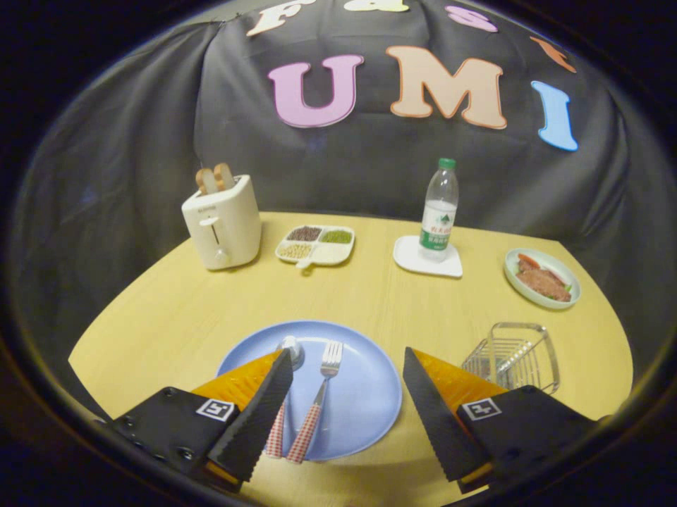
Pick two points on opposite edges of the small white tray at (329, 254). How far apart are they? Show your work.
True span ≈ 17.0 cm
Edges: (276, 246), (352, 246)
Apparent span = 352 − 276 = 76 px
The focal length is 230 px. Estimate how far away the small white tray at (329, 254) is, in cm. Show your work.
Depth = focal length × true span / apparent span = 230 × 17.0 / 76 = 51.4 cm
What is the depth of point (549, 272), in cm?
36.5
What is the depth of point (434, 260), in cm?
45.9
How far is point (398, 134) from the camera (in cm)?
54.3
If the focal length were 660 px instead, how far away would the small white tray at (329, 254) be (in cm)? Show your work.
Depth = focal length × true span / apparent span = 660 × 17.0 / 76 = 147.6 cm
